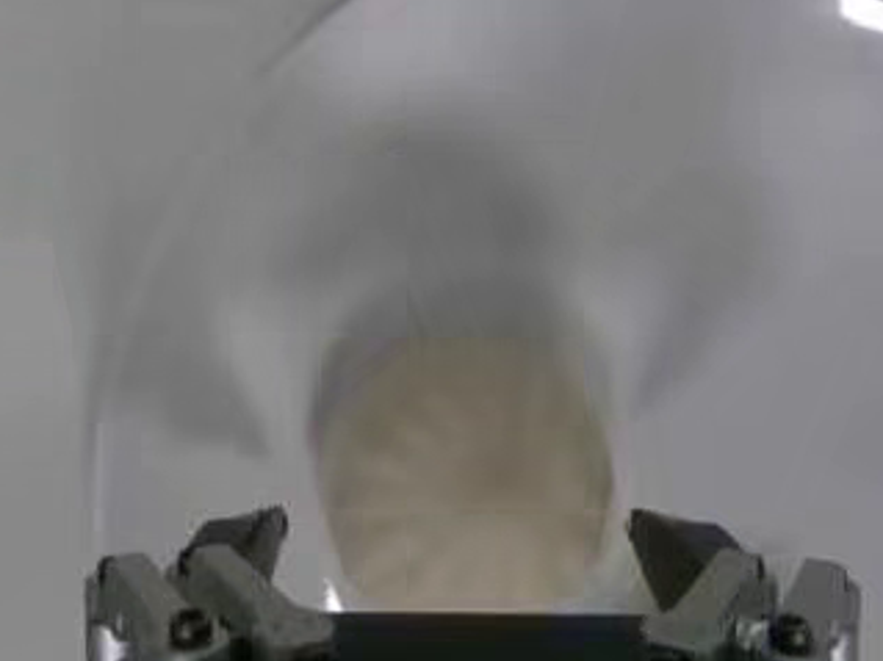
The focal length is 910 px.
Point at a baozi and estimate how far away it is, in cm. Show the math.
Position in the image: (458, 463)
Edge pixels: (316, 470), (613, 470)
Size in the image = 613 - 316 = 297 px
Real size: about 8.3 cm
Depth = focal length * real size / size in the image = 910 * 8.3 / 297 = 25.4 cm
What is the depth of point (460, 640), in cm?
15.7
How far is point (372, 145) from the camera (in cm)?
25.5
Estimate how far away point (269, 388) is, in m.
0.255
